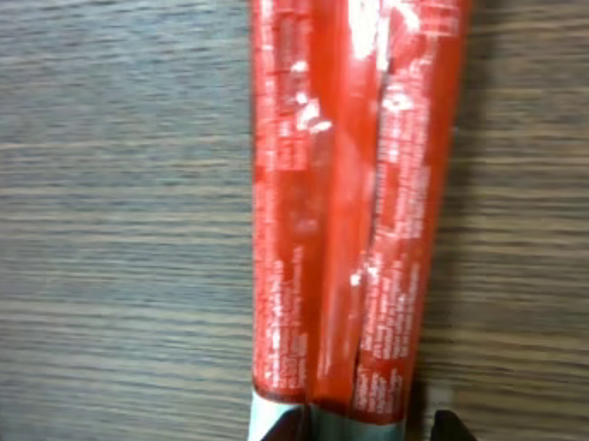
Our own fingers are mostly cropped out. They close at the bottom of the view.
(1) How far are you from the red packet at pixel (361, 150)? Measure from the fingertips. Roughly is fine. Reply in plain English.
Solution: 5 cm.
